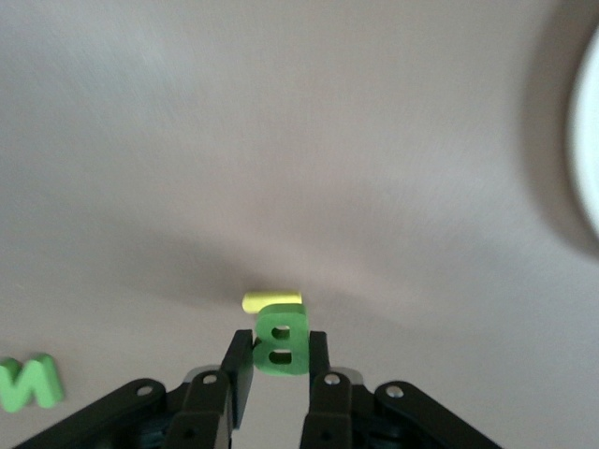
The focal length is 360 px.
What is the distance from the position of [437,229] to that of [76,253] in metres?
0.203

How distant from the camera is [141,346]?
215mm

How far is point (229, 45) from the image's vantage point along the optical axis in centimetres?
18.0

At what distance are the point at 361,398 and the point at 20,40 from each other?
224 mm

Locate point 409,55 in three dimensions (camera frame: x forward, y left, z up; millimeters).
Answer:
(184, -55, 88)

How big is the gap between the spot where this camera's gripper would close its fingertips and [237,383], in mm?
41

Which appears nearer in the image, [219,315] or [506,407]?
[219,315]

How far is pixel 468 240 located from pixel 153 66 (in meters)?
0.194

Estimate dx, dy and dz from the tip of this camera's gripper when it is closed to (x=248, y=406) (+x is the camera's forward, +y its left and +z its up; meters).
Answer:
(0.062, 0.024, -0.049)

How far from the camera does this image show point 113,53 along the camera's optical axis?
0.589 ft

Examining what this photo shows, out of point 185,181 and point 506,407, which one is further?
point 506,407

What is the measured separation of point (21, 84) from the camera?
0.181 metres

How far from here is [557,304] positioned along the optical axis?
218 millimetres

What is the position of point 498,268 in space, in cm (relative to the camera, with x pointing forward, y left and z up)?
(21.1, -11.5, -2.4)

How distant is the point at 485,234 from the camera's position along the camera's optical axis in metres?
0.206

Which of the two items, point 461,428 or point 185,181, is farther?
point 185,181

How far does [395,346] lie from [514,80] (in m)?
0.162

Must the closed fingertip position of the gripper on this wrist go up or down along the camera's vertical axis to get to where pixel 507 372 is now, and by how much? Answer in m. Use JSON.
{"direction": "down", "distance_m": 0.029}

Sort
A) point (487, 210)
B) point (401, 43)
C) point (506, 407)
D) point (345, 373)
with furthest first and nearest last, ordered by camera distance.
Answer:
1. point (506, 407)
2. point (487, 210)
3. point (401, 43)
4. point (345, 373)

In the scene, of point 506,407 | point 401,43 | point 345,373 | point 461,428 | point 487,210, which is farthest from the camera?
point 506,407

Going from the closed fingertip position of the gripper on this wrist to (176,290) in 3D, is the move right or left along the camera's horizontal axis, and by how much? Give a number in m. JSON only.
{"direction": "left", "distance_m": 0.062}

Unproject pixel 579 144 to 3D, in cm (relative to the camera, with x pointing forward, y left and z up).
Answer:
(18.1, -14.0, 4.2)

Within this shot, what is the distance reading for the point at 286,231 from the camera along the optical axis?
0.202 metres

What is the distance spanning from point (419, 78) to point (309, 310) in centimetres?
14.0

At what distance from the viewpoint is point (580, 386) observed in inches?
9.09

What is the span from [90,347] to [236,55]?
186 millimetres

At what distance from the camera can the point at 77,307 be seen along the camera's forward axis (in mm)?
208
